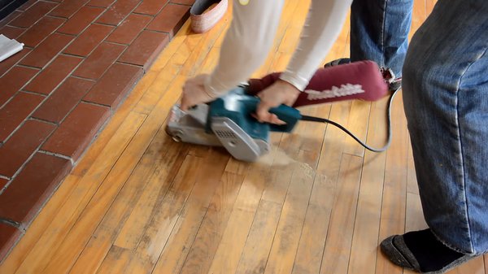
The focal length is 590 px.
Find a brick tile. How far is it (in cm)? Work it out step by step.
Position in the image: (77, 130)
Endpoints: (54, 152), (106, 106)
Apparent size = √((106 − 54)² + (152 − 106)²) = 69 px
Actual size ≈ 18.4 cm
Distance = focal length × actual size / apparent size = 590 × 18.4 / 69 = 157.3 cm
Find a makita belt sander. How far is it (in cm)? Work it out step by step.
Position in the image: (255, 134)
Endpoints: (171, 136), (392, 79)
Apparent size = √((392 − 171)² + (136 − 79)²) = 228 px
Actual size ≈ 53.1 cm
Distance = focal length × actual size / apparent size = 590 × 53.1 / 228 = 137.4 cm
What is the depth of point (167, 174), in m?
1.494
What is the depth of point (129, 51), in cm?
180.8
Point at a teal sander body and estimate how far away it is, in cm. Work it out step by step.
Position in the image: (229, 124)
Endpoints: (167, 124), (294, 124)
Apparent size = 294 − 167 = 127 px
Actual size ≈ 30.3 cm
Distance = focal length × actual size / apparent size = 590 × 30.3 / 127 = 140.8 cm
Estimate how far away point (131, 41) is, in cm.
184.4
